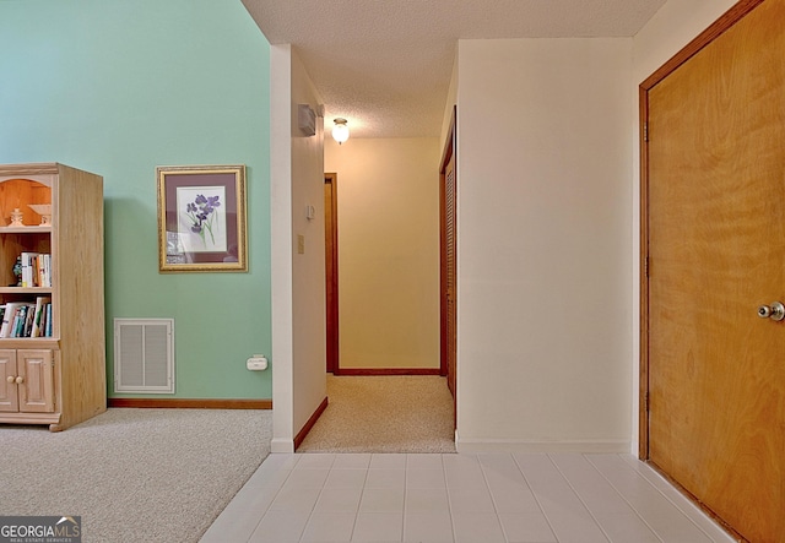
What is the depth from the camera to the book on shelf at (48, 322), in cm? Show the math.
Opposite edges: (47, 302), (47, 337)
True size across the view ≈ 24.2 cm
Size in pixels = 337 − 302 = 35 px
Focal length ≈ 470 px
Depth = focal length × true size ÷ size in pixels = 470 × 24.2 ÷ 35 = 325.0 cm
